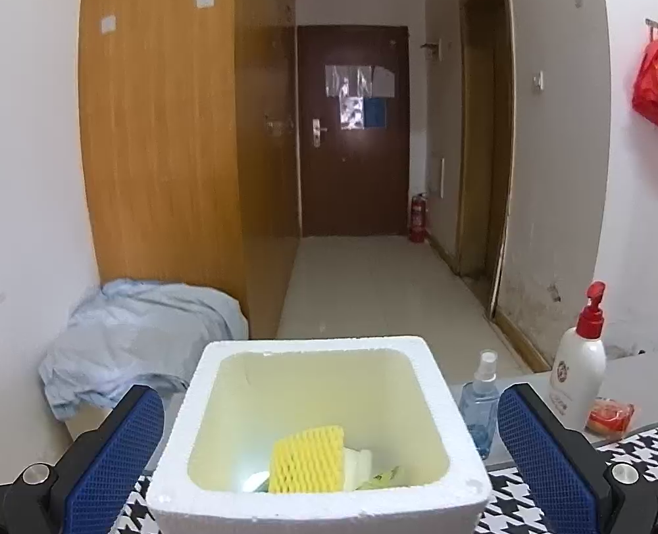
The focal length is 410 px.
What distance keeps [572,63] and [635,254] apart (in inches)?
31.08

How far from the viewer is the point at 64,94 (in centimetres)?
105.8

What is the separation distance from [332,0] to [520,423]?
13.124ft

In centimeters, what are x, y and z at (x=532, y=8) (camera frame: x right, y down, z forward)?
(96.0, -122.3, 144.7)

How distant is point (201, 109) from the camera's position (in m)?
1.188

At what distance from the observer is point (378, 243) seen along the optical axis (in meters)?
3.687

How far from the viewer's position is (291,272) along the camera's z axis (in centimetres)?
302.0

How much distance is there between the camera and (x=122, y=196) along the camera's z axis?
4.202ft

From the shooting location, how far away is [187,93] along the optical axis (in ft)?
3.834

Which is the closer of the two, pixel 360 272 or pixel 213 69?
pixel 213 69

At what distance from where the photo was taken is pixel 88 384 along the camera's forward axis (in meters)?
0.930

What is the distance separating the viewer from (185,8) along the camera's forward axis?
106.5 centimetres

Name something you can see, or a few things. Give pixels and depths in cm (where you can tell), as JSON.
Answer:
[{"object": "small blue spray bottle", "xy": [479, 406], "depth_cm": 35.9}, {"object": "lotion pump bottle", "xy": [579, 371], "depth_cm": 32.6}, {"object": "yellow foam net", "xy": [308, 458]}]

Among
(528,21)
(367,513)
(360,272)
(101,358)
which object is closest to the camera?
(367,513)

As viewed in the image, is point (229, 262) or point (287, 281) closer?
point (229, 262)

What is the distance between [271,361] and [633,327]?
5.558 feet

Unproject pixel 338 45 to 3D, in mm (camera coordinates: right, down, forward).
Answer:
(87, -2048, 3341)

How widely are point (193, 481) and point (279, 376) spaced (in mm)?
134
